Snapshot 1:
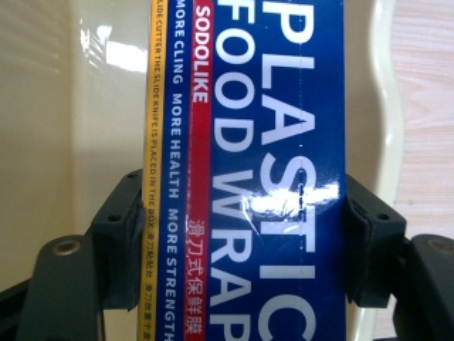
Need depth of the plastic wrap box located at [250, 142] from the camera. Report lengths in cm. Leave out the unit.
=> 8.3
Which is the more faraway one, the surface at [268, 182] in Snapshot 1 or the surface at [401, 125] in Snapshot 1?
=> surface at [401, 125] in Snapshot 1
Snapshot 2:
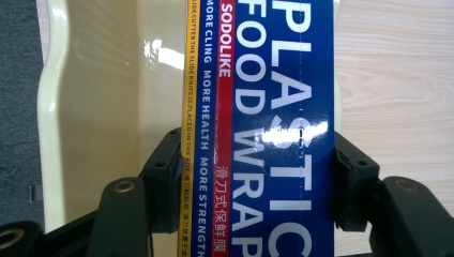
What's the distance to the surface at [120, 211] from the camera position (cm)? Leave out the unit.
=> 5.8
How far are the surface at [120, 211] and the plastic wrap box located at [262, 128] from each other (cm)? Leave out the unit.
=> 5.2
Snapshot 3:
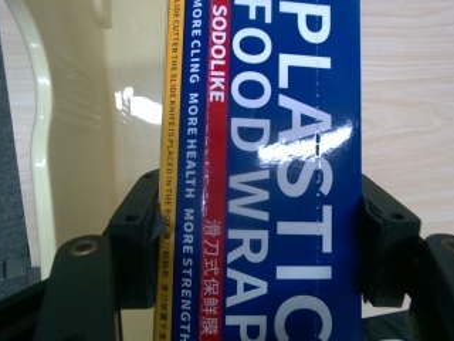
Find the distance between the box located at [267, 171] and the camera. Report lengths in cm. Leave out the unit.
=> 8.3
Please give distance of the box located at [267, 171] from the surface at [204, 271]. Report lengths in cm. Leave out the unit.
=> 3.1
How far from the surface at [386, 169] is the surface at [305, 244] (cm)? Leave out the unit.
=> 34.6
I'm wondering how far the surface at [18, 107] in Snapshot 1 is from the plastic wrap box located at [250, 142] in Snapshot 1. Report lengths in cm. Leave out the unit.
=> 12.6
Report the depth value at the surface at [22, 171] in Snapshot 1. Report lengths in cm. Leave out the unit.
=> 14.5
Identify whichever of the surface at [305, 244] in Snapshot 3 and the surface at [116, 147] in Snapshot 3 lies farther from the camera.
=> surface at [116, 147] in Snapshot 3
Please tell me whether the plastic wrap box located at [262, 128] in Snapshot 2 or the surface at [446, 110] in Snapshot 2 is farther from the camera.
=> surface at [446, 110] in Snapshot 2
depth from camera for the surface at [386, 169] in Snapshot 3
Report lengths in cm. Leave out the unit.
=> 38.0
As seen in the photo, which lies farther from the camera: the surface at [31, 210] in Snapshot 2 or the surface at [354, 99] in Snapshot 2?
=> surface at [31, 210] in Snapshot 2
